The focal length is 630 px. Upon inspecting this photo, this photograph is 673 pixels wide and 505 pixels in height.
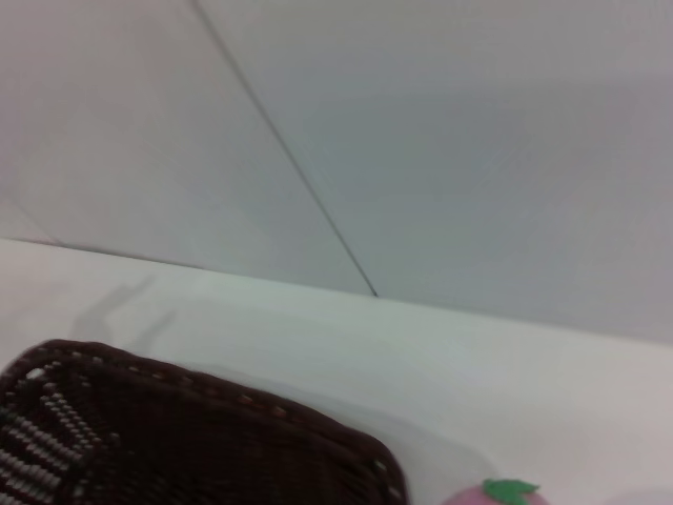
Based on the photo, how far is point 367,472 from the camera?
0.319 metres

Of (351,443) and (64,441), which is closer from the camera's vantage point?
(351,443)

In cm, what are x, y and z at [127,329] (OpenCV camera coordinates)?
(-20.4, 7.2, 60.4)

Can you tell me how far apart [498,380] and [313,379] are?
140 millimetres

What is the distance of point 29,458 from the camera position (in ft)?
1.472

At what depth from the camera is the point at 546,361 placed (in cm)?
43.2

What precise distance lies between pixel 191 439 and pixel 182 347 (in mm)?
155

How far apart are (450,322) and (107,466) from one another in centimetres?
27.4

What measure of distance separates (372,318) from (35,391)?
24.8 cm

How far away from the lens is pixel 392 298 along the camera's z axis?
20.07 inches

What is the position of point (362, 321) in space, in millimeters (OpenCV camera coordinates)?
(15, 54, 510)

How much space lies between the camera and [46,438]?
1.493 feet

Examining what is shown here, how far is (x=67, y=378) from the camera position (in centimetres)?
44.1

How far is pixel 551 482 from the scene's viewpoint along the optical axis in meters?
0.382

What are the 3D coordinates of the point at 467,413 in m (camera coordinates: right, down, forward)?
(0.083, 0.107, 0.428)

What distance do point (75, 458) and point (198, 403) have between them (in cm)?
14.7

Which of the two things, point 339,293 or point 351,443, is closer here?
point 351,443

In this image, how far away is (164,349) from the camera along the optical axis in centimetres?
56.9

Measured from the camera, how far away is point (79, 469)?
1.541 feet

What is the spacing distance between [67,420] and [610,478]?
0.363 metres
